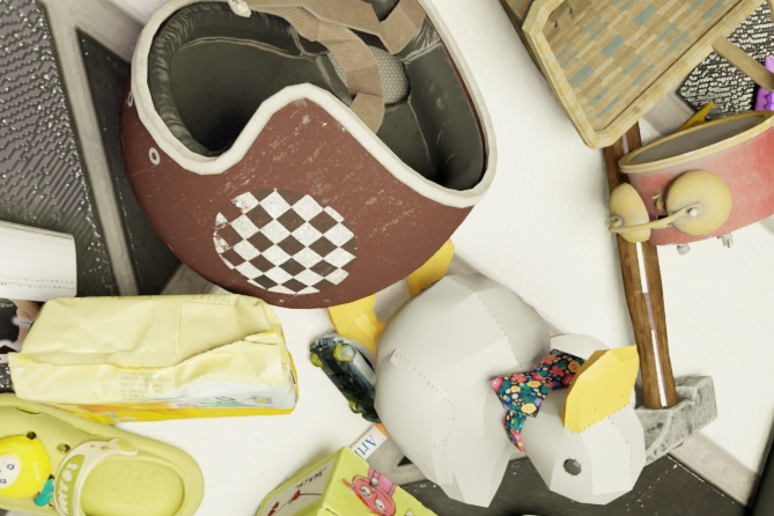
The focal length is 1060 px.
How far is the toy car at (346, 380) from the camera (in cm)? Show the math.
Endpoints: (312, 341), (379, 421)
Real span ≈ 8.4 cm
Apparent span = √((379 - 312)² + (421 - 341)²) = 104 px
Depth = focal length × real span / apparent span = 1060 × 8.4 / 104 = 85.6 cm
